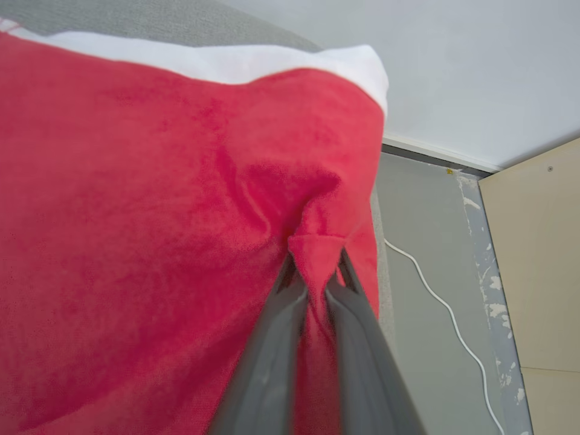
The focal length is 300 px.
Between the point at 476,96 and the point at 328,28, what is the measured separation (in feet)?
1.14

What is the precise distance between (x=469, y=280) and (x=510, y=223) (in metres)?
0.23

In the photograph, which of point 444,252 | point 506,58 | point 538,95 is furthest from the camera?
point 444,252

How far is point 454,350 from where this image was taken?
2.191 ft

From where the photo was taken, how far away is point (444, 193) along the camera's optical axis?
33.94 inches

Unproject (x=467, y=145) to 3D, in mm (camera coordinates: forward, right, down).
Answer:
(737, 464, -191)

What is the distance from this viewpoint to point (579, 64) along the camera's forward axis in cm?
49.3

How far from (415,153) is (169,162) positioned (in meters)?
0.74

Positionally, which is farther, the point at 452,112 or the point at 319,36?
the point at 452,112

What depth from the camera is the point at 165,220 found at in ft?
0.53

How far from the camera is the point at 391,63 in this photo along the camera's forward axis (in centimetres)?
51.1

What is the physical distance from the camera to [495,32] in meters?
0.45

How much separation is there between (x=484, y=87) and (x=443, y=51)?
147mm

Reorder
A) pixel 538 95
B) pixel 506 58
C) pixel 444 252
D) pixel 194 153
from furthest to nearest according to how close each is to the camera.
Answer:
pixel 444 252, pixel 538 95, pixel 506 58, pixel 194 153

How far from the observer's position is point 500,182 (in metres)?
0.87

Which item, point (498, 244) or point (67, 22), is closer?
point (67, 22)

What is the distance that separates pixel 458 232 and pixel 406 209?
0.685ft

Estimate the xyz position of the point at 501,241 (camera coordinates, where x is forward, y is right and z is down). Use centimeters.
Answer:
(83.2, 64.9, 7.0)

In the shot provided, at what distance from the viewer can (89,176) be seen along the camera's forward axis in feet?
0.55

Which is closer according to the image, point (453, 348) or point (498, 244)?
point (453, 348)

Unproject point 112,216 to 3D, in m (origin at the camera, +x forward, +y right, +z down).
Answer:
(0.165, -0.091, 0.000)

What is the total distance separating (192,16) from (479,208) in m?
0.96

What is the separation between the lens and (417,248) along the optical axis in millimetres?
752
